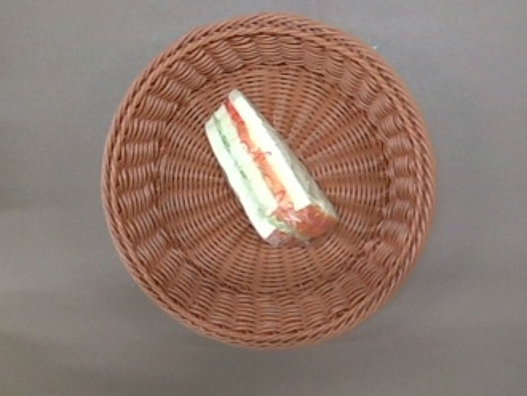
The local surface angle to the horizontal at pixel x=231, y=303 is 48°.
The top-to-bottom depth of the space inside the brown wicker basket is 5cm.
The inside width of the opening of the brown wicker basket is 27cm.
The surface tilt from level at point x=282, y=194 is 33°.
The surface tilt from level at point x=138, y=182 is 55°.
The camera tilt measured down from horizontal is 83°.
